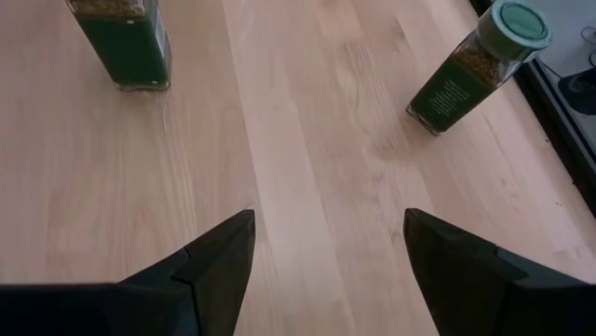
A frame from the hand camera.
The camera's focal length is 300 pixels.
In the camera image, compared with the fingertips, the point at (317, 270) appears lower.
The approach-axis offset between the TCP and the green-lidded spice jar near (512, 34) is 11 cm.
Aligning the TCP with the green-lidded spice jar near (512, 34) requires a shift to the right.
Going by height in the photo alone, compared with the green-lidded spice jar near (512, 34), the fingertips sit lower.
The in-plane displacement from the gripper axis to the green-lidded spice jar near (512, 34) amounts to 12 cm right and 7 cm up.
